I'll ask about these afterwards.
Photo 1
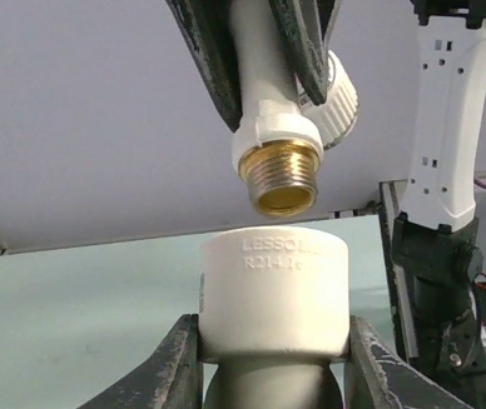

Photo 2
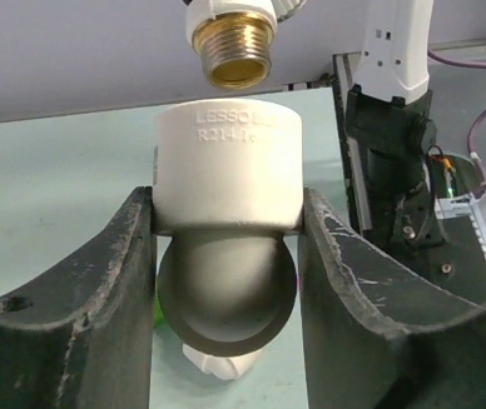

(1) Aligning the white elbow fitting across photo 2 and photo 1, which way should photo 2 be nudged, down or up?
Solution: down
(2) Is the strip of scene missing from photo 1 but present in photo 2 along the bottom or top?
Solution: bottom
